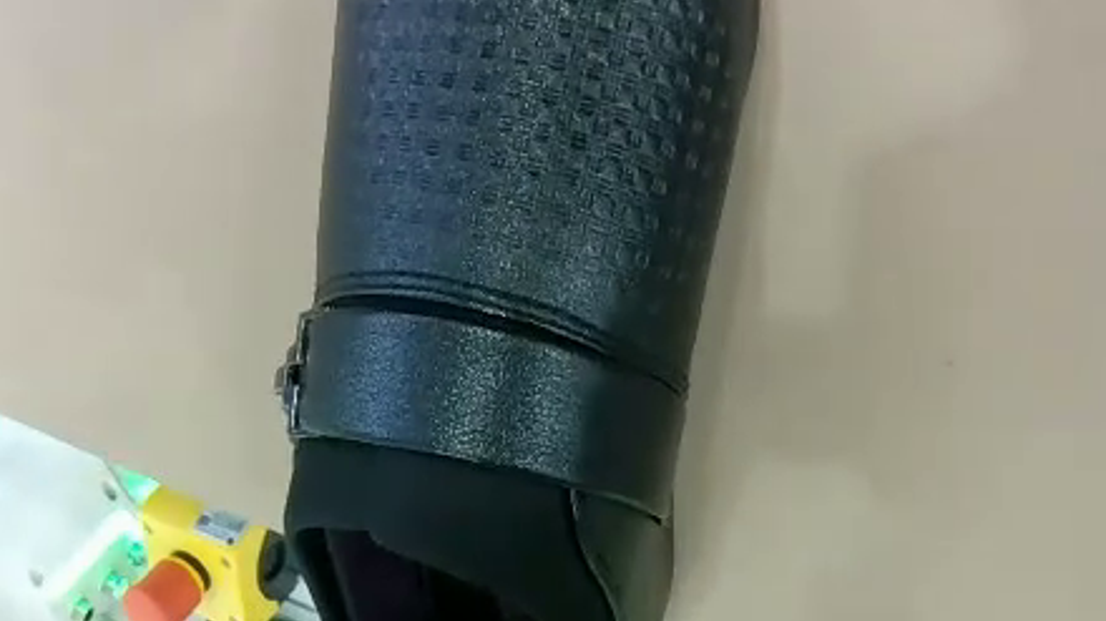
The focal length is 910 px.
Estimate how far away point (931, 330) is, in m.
0.19
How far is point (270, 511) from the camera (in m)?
0.31
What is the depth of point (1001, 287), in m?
0.18
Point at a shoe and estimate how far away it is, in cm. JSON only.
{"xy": [511, 252], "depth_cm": 13.9}
